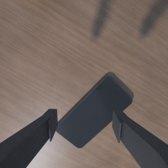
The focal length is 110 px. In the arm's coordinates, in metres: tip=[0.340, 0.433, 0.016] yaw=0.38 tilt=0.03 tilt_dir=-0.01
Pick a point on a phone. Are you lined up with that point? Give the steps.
Phone: pixel (93, 112)
Going straight down, the gripper lands at: (84, 94)
Error right in the picture ≈ 0.020 m
Error up in the picture ≈ -0.036 m
Picture right, in the arm's axes = (cos(yaw), sin(yaw)) = (cos(0.38), sin(0.38)) = (0.929, 0.371)
Picture up, in the arm's axes = (-sin(yaw), cos(yaw)) = (-0.371, 0.929)
Move = error right × picture right + error up × picture up = 0.020 × (0.929, 0.371) + (-0.036) × (-0.371, 0.929) = (0.032, -0.026) m
Goal = tip + move = (0.340, 0.433) + (0.032, -0.026) = (0.372, 0.407) m
Length of the move = √(0.032² + (-0.026)²) = 0.041 m
Lined up (within 0.02 m)? 0.041 ≥ 0.02, so no
